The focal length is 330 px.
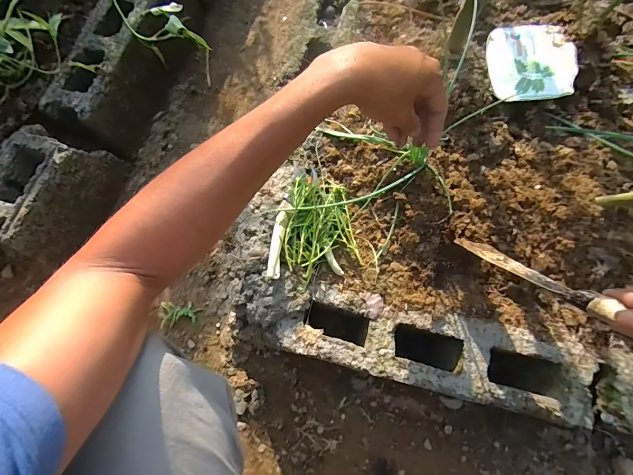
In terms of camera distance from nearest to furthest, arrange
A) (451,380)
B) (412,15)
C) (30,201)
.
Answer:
(451,380) < (30,201) < (412,15)

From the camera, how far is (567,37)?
47.3 centimetres

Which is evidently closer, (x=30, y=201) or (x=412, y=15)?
(x=30, y=201)

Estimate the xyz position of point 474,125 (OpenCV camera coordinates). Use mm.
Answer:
(225, -159, 471)

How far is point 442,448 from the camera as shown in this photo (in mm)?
531

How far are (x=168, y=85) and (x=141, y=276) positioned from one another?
0.613 metres

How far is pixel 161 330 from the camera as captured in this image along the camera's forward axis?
0.575 m

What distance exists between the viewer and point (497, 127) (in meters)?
0.471

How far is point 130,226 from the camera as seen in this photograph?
0.808 ft

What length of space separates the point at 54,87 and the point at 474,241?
711mm

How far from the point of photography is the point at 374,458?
20.86 inches

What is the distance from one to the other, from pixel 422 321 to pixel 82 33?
741 millimetres

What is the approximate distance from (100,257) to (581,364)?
20.39 inches

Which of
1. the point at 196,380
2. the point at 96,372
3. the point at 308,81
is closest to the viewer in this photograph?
the point at 96,372

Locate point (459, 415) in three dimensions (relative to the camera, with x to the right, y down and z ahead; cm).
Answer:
(22.9, 28.6, 54.0)

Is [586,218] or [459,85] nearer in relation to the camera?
[586,218]

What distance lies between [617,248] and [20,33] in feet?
3.078

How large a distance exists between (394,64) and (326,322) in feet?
1.582

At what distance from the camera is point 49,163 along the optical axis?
20.17 inches

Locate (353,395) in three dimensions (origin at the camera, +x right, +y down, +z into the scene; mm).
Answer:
(61, 259, 552)

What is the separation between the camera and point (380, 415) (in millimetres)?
548

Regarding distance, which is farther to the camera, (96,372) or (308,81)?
(308,81)

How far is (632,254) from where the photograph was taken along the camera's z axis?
1.323 ft
